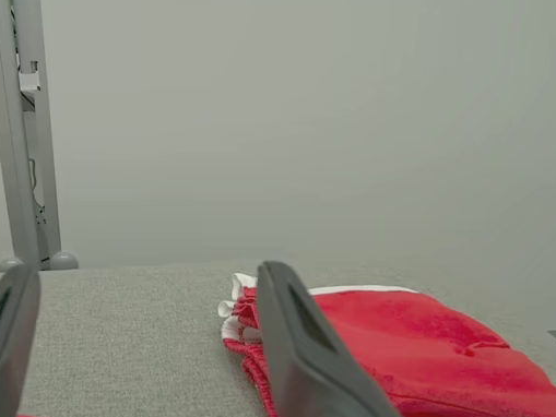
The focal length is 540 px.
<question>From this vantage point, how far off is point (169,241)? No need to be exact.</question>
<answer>I'd say 75 centimeters.</answer>
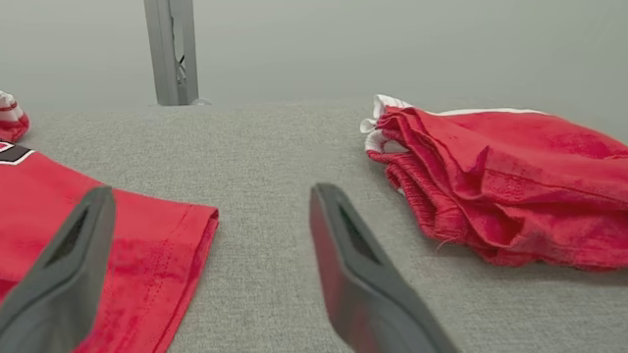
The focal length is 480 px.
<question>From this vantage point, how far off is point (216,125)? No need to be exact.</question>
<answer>I'd say 40 centimeters.</answer>
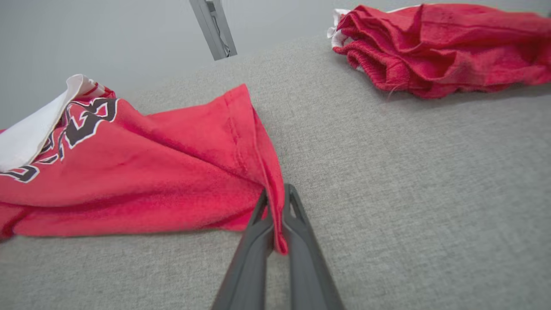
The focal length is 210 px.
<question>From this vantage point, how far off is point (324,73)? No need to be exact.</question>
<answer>I'd say 21 centimeters.</answer>
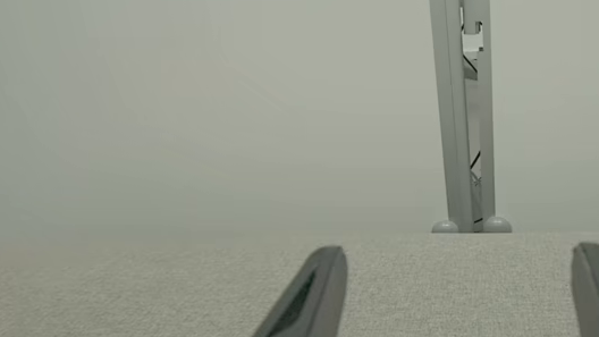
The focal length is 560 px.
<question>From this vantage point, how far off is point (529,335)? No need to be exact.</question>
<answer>I'd say 30 centimeters.</answer>
